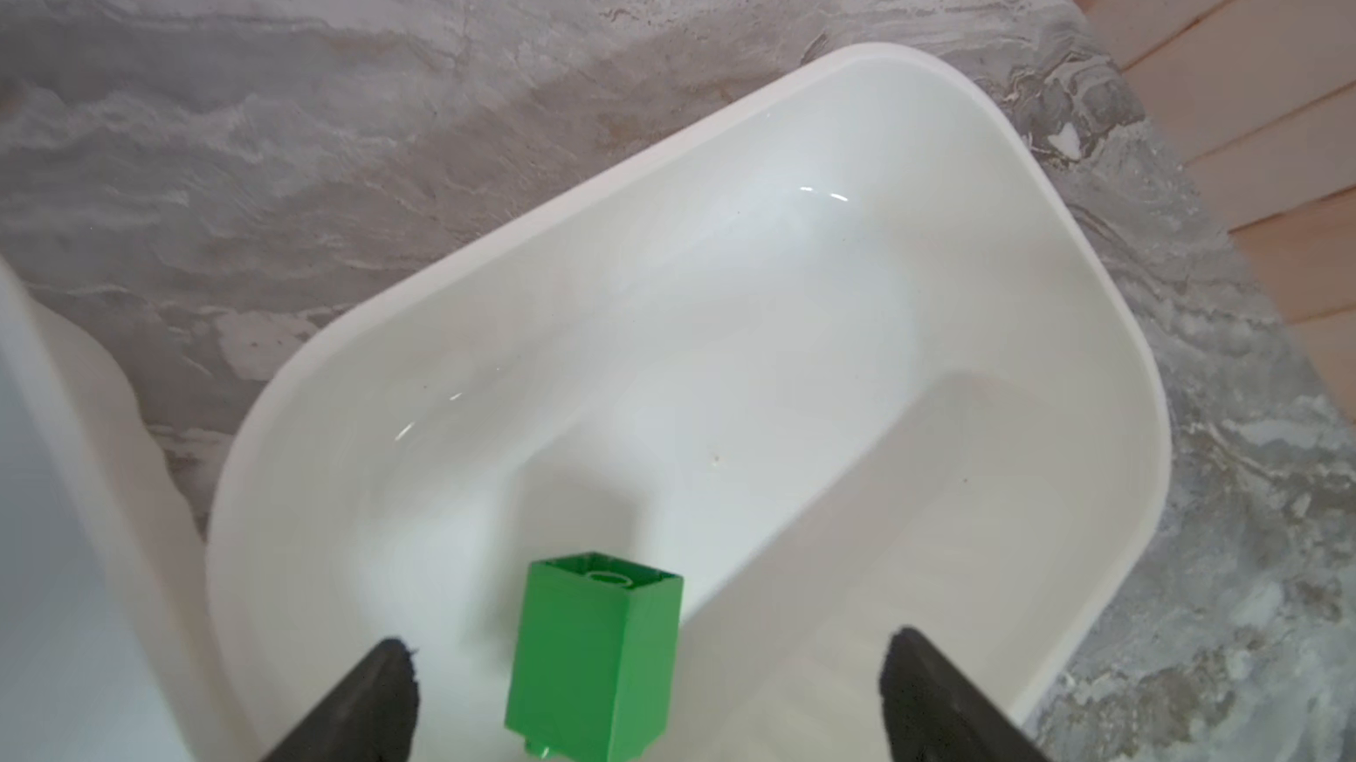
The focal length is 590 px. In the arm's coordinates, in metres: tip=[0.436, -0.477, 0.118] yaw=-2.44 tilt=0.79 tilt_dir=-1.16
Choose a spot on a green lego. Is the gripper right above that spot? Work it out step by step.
Green lego: pixel (593, 666)
Where the gripper would land: (576, 616)
Error right in the picture ≈ 0.004 m
Error up in the picture ≈ -0.010 m
Picture right, in the arm's axes = (cos(yaw), sin(yaw)) = (cos(-2.44), sin(-2.44)) = (-0.764, -0.645)
Picture up, in the arm's axes = (-sin(yaw), cos(yaw)) = (0.645, -0.764)
Move = error right * picture right + error up * picture up = 0.004 * (-0.764, -0.645) + (-0.010) * (0.645, -0.764) = (-0.010, 0.005) m
New position = tip + move = (0.436, -0.477) + (-0.010, 0.005) = (0.426, -0.472) m
Length of the move = sqrt((-0.010)^2 + 0.005^2) = 0.011 m
Lined up (within 0.02 m)? 0.011 < 0.02, so yes
